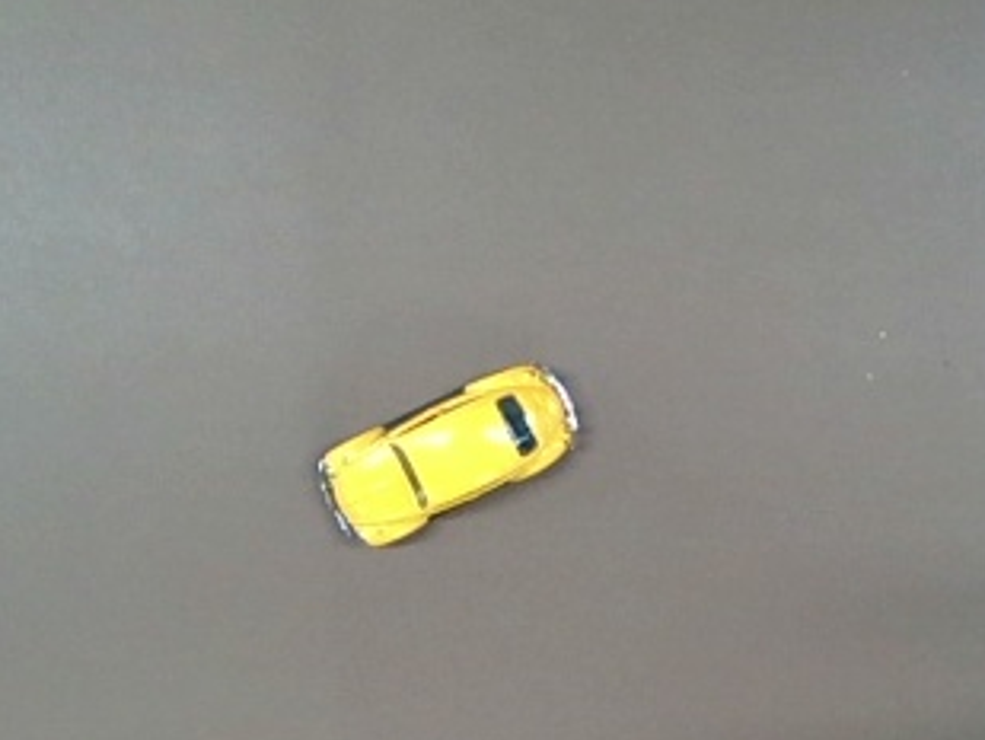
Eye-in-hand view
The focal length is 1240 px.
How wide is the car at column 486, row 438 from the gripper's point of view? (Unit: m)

About 0.044 m

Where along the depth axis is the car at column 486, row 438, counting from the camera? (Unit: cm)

About 51.3 cm

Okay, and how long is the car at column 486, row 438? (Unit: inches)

About 4.4 in

